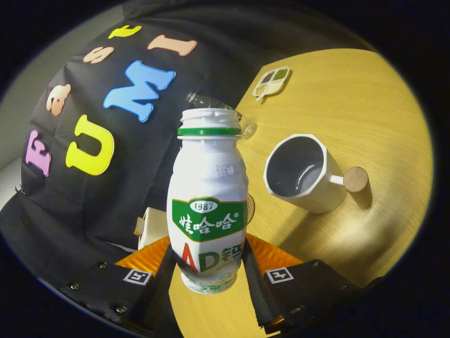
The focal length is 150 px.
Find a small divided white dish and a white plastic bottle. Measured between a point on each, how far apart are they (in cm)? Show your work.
Small divided white dish: pixel (272, 81), depth ≈ 42.6 cm
White plastic bottle: pixel (207, 197), depth ≈ 7.8 cm
Offset across the image ≈ 44.9 cm
Depth offset = 42.6 - 7.8 = 34.8 cm
Total distance = sqrt(offset across the image^2 + depth offset^2) = sqrt(44.9^2 + 34.8^2) = 56.8 cm
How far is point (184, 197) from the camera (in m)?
0.081
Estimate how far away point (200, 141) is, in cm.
8.0
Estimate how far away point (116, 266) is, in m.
0.061
